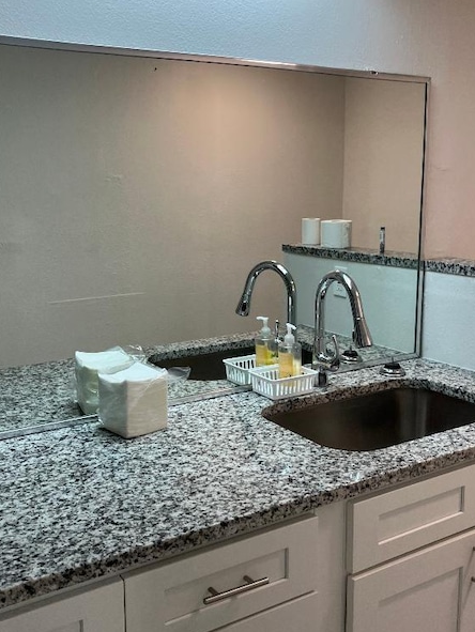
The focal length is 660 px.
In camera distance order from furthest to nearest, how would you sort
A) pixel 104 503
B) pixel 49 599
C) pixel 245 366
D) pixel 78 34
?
pixel 245 366 > pixel 78 34 > pixel 104 503 > pixel 49 599

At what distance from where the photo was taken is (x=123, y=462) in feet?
4.53

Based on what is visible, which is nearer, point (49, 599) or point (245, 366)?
point (49, 599)

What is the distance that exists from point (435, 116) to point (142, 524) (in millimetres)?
1703

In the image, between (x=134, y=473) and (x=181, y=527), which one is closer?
(x=181, y=527)

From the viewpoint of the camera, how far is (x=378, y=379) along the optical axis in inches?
78.2

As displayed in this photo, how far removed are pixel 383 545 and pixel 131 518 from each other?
57 cm

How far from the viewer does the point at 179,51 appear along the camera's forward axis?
5.48ft

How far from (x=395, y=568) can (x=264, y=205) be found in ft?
3.32

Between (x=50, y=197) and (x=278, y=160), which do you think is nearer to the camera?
(x=50, y=197)

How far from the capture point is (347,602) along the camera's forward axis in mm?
1375

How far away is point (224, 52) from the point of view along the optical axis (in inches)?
68.4

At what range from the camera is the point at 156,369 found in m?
1.59

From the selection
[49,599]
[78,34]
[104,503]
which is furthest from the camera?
[78,34]

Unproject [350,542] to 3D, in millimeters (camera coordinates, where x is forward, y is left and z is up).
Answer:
(1355, -228, -459)

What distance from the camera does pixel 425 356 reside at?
225 centimetres

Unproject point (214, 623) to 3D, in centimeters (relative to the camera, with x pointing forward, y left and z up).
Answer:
(117, 4, -54)

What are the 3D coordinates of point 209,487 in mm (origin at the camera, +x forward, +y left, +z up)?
(1273, 55, -328)

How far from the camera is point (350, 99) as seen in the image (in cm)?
199

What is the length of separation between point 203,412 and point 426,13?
1460 millimetres

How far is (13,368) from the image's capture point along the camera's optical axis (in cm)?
158

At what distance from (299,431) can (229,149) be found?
798mm

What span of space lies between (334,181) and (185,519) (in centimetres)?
121
